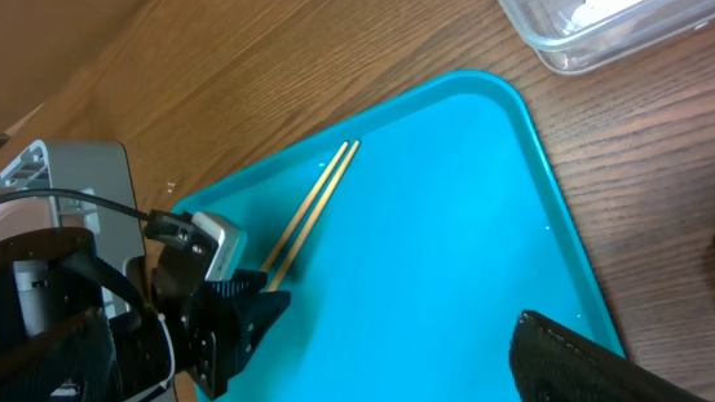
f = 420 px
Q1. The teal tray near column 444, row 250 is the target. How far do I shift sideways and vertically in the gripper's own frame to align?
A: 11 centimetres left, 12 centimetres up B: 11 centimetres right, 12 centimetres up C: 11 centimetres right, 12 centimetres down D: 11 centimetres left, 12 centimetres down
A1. C

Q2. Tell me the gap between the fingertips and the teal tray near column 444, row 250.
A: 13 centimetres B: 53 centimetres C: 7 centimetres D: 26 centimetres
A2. D

